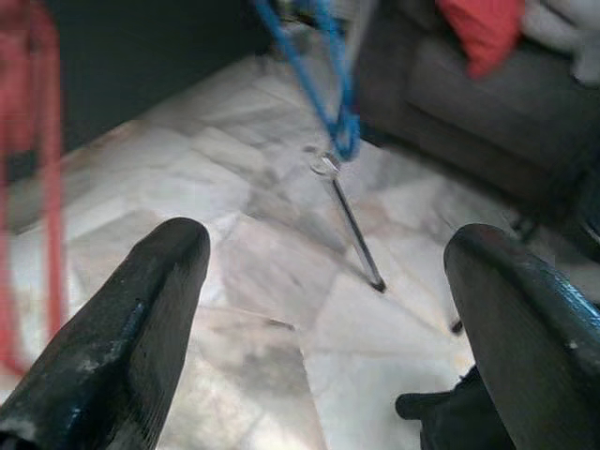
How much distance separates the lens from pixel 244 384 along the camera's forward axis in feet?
2.494

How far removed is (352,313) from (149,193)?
2.128 feet

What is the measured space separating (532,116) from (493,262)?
98.0 centimetres

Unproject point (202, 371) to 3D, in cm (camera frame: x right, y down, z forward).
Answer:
(-20.1, 29.9, 77.0)

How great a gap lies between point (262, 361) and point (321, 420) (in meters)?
0.164

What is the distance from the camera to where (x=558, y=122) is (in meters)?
0.859

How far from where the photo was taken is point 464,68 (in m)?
0.897

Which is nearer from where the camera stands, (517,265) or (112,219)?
(517,265)

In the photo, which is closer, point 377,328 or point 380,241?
point 377,328

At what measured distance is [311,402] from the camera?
0.749 m

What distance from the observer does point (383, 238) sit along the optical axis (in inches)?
39.97

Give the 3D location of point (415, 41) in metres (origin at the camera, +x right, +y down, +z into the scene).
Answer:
(0.291, -0.464, 0.938)

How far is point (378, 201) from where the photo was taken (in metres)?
1.101

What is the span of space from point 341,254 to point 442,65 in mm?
532

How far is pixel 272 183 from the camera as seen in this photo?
111.6 cm

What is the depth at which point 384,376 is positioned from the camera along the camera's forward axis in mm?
793

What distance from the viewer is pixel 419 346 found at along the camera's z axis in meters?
0.840

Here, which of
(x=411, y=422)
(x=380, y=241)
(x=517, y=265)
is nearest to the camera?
(x=517, y=265)

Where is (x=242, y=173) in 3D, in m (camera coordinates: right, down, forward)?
(-0.173, -0.158, 1.134)

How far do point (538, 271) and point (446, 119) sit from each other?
1038 mm

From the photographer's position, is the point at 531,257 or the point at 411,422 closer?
the point at 531,257

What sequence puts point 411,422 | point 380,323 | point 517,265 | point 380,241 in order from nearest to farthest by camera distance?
point 517,265 < point 411,422 < point 380,323 < point 380,241

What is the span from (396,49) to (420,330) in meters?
0.713
